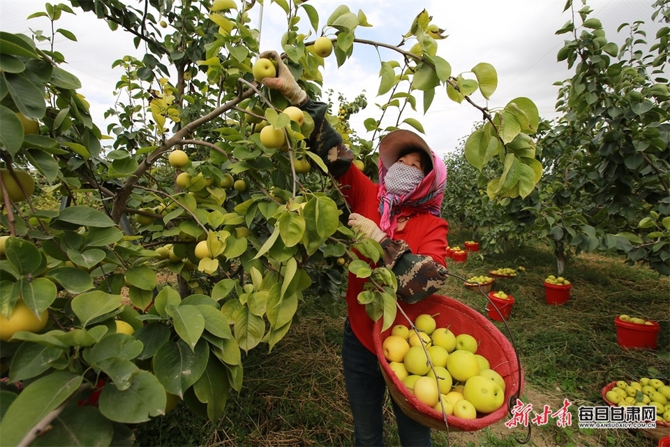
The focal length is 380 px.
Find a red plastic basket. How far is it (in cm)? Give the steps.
Position in the image: (486, 348)
Edges: (380, 320), (514, 402)
Size in the image = sqrt((514 - 380)^2 + (402 - 320)^2) = 157 px
Actual size: about 41.4 cm
Depth = focal length * actual size / size in the image = 380 * 41.4 / 157 = 100.2 cm
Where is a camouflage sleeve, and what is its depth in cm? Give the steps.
Position in the image: (327, 140)
Edges: (308, 99), (343, 173)
Size in the image = sqrt((343 - 308)^2 + (173 - 99)^2) = 82 px
Actual size: about 24.2 cm
Depth = focal length * actual size / size in the image = 380 * 24.2 / 82 = 112.1 cm
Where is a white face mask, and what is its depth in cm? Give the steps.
Position in the image: (402, 179)
Edges: (384, 184), (423, 173)
Size in the image = sqrt((423 - 384)^2 + (184 - 173)^2) = 41 px
Actual size: about 12.6 cm
Depth = focal length * actual size / size in the image = 380 * 12.6 / 41 = 116.8 cm
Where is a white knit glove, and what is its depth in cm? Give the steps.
Position in the image: (283, 80)
Edges: (263, 52), (300, 103)
Size in the image = sqrt((300 - 263)^2 + (103 - 52)^2) = 63 px
Actual size: about 15.6 cm
Depth = focal length * actual size / size in the image = 380 * 15.6 / 63 = 94.1 cm
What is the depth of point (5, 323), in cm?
55.4
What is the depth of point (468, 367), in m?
0.945
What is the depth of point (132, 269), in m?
0.822
